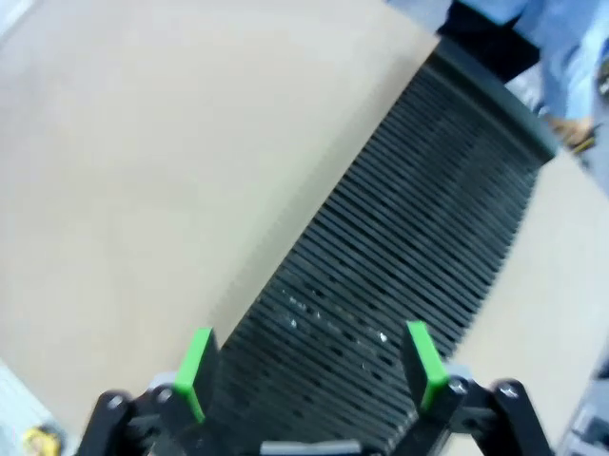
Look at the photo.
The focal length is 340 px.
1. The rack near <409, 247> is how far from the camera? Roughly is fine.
289 millimeters
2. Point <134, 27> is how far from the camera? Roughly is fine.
304 millimeters
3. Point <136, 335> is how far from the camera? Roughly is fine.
269 millimeters
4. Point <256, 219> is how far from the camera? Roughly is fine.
293 millimeters
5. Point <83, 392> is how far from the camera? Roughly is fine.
255 millimeters
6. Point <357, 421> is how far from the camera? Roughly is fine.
262 millimeters
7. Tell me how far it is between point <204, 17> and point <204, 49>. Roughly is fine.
50 millimeters
